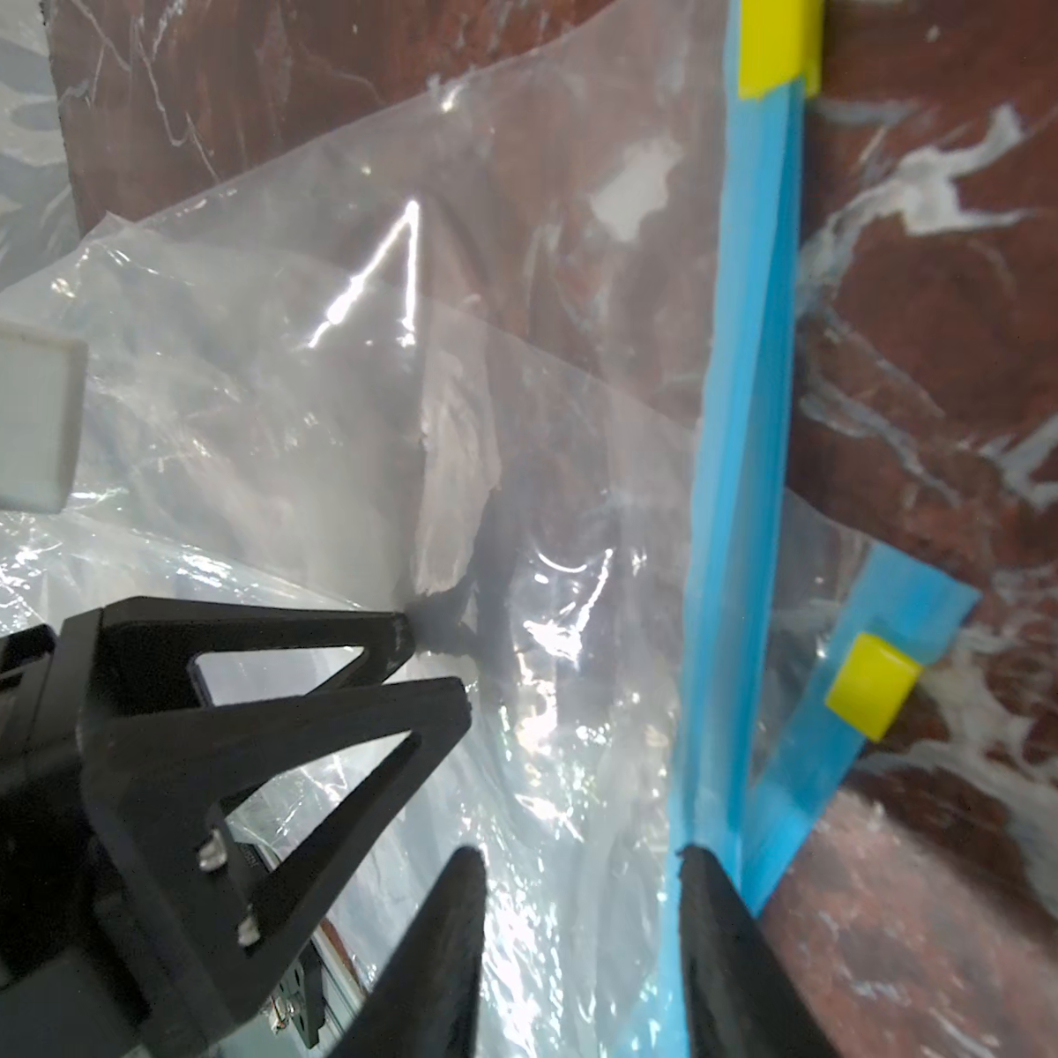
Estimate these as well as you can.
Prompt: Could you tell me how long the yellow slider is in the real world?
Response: 14 millimeters

